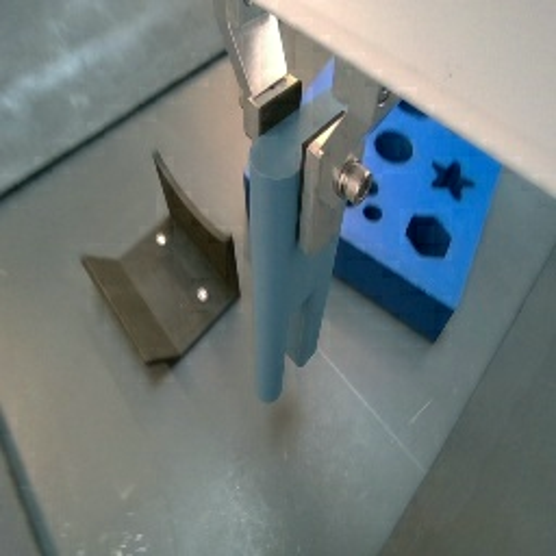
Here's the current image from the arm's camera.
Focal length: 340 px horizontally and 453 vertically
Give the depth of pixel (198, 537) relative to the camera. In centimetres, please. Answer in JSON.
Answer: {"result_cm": 26.5}
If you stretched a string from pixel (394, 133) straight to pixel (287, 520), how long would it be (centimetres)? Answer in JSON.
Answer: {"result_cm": 32.3}
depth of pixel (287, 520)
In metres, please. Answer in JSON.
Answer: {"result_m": 0.269}
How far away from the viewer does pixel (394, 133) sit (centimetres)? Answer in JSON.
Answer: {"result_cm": 39.1}
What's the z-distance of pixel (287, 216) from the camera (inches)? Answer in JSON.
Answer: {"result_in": 5.4}
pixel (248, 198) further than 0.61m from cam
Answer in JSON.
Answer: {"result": false}
